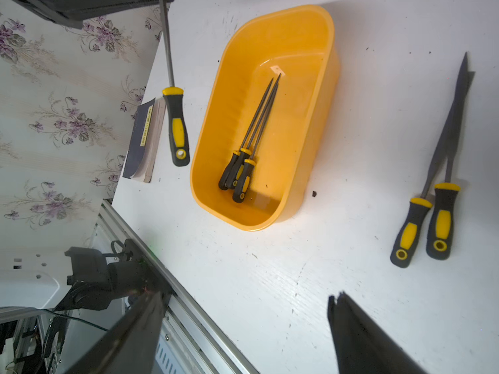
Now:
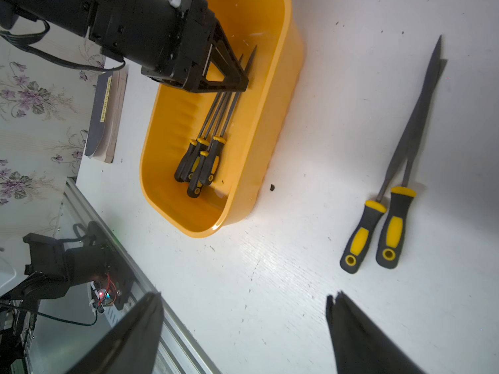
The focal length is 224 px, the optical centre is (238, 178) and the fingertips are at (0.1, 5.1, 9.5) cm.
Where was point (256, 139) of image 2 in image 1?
[305, 146]
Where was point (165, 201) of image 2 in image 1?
[213, 204]
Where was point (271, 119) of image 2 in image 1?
[315, 130]
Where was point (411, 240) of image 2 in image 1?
[461, 231]
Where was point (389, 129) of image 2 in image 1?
[426, 133]
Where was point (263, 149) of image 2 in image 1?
[308, 156]
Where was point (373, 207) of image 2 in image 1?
[419, 203]
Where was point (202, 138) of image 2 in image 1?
[245, 148]
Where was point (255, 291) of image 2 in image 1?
[301, 294]
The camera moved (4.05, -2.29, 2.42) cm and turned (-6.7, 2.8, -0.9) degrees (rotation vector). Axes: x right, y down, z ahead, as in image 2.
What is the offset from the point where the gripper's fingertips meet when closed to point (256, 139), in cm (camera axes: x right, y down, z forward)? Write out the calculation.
In image 1: (305, 146)
Lens distortion: small
Corrected for the turn = (305, 146) rotated by (6.7, -2.8, 0.9) degrees = (295, 120)
Parallax in x = 295 - 256 = 39 px
Pixels from centre = 295 - 238 = 57 px
Depth = (focal length * move right - pixels from centre * move ahead) / parallax = (224 * 4.05 - 57 * 2.42) / 39 = (907.2 - 137.94) / 39 = 769.26 / 39 = 19.7 cm
Right of the camera ~ 1.5 cm
Down from the camera ~ -3.2 cm
Offset = (right, down, depth) - fingertips = (1.5, -3.2, 19.7) - (0.1, 5.1, 9.5) = (1.4, -8.3, 10.2) cm
Is that point where the fingertips would close? no
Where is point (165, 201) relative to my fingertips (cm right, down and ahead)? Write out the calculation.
In image 1: (213, 204)
Lens distortion: small
Corrected for the turn = (213, 204) rotated by (6.7, -2.8, 0.9) degrees = (202, 177)
Parallax in x = 202 - 165 = 37 px
Pixels from centre = 202 - 238 = -36 px
Depth = (focal length * move right - pixels from centre * move ahead) / parallax = (224 * 4.05 - (-36) * 2.42) / 37 = (907.2 - (-87.12)) / 37 = 994.32 / 37 = 26.9 cm
Right of the camera ~ -8.8 cm
Down from the camera ~ 2.6 cm
Offset = (right, down, depth) - fingertips = (-8.8, 2.6, 26.9) - (0.1, 5.1, 9.5) = (-8.9, -2.5, 17.4) cm
Is that point where the fingertips would close? no
